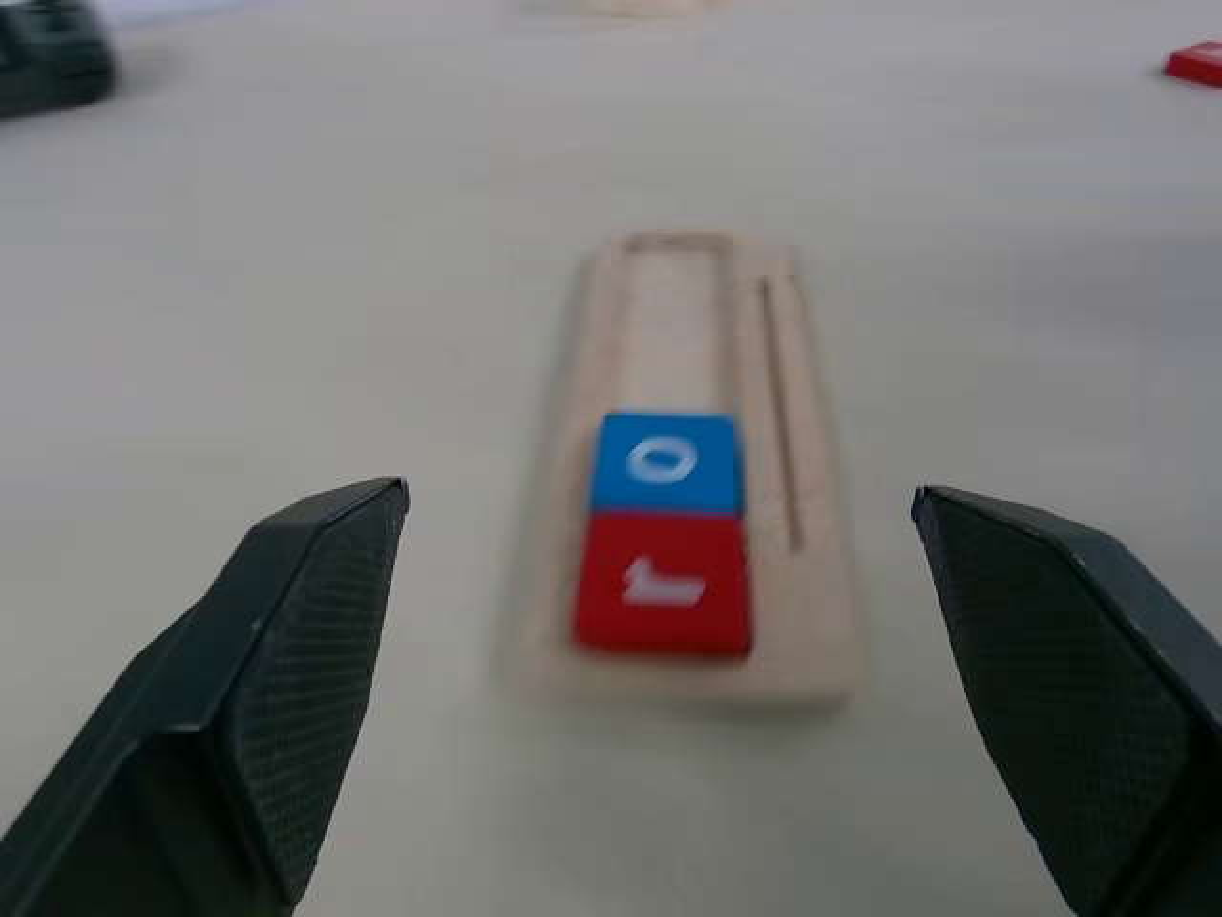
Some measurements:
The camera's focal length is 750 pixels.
Q1. Is the width of the blue block above 2cm?
A1. Yes

Q2. Give me the range from the camera to the blue block. No need to be exact.
A2. About 18cm

